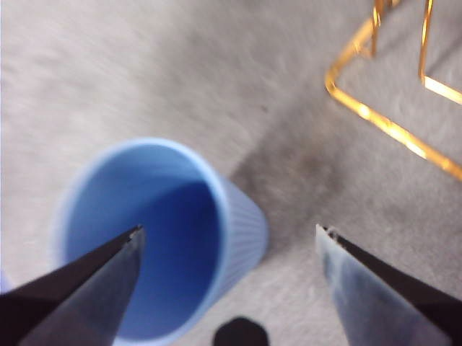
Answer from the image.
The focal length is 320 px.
**Alignment to the rack seen at 390,127, two components please: lateral and vertical. Report lengths in cm. Answer in JSON. Count right and down as positive.**
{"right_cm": 9.7, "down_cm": -2.4}

**What forward advance puts the fingertips level with the rack seen at 390,127? Report lengths in cm. Answer in JSON.**
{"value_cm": 9.9}

